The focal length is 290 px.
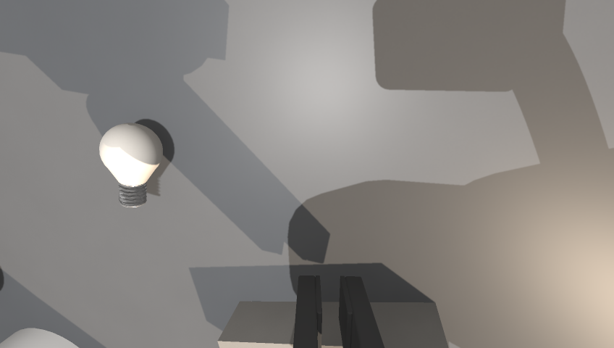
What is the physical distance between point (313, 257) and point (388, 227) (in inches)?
1.62

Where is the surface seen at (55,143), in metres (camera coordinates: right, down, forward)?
(-0.135, -0.016, 0.157)

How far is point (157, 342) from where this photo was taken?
194 mm

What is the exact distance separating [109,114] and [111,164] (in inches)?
1.42

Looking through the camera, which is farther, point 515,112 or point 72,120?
point 72,120

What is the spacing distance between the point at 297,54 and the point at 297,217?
7.4 cm

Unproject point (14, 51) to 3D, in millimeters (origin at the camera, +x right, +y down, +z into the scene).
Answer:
(-144, -60, 144)

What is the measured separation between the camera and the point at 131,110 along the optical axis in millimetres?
142

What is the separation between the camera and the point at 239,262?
159 mm

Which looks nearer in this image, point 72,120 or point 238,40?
point 238,40

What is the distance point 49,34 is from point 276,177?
12.6cm

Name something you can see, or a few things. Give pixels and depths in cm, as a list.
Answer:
- bulb (131, 159): 12.4 cm

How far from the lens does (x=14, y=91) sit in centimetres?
15.1

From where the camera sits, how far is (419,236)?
134mm

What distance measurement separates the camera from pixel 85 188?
163mm

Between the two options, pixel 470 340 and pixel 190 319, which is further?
pixel 190 319

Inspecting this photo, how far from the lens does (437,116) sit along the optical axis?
0.380ft

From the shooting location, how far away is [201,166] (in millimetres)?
144
